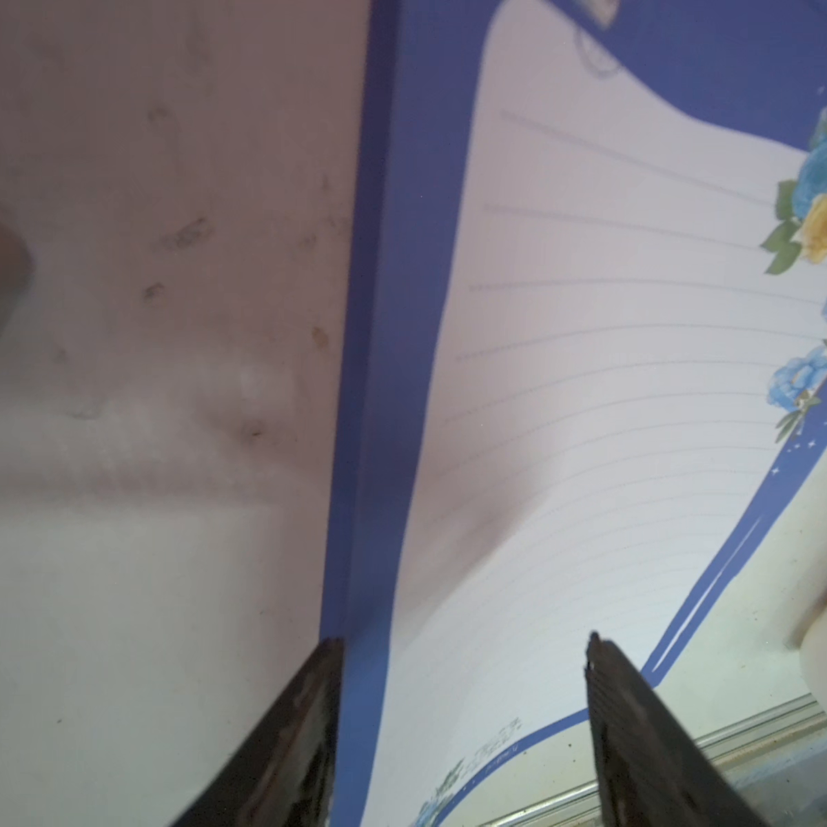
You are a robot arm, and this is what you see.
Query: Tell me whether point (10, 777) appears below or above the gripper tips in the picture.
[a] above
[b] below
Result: [b] below
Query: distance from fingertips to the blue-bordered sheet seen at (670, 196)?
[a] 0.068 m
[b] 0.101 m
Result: [b] 0.101 m
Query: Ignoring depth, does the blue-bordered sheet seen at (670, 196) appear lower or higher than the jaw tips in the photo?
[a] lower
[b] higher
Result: [b] higher
